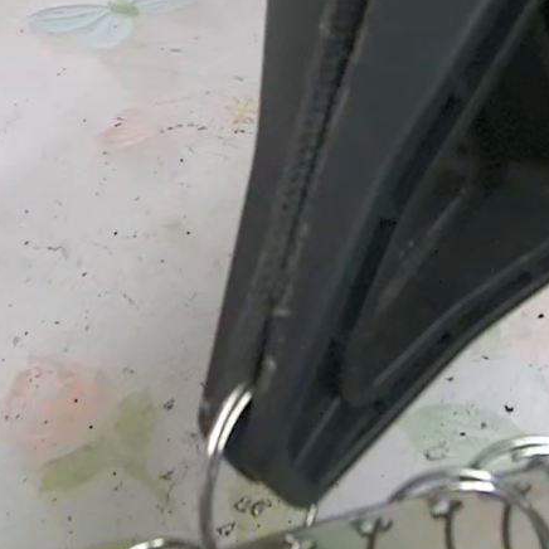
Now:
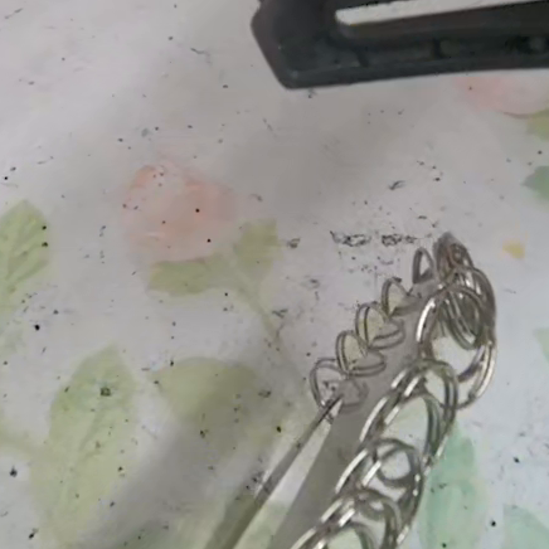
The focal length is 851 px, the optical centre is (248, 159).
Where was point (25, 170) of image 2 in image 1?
out of view
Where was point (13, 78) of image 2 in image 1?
out of view
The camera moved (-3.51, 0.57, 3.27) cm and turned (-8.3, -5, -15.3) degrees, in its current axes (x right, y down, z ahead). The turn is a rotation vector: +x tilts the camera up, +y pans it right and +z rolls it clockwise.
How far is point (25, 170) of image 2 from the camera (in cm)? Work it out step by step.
In image 1: out of view, so can't triangulate
Depth by eye ≈ 33.3 cm
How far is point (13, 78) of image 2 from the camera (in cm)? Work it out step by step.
In image 1: out of view, so can't triangulate
Depth by eye ≈ 36.9 cm
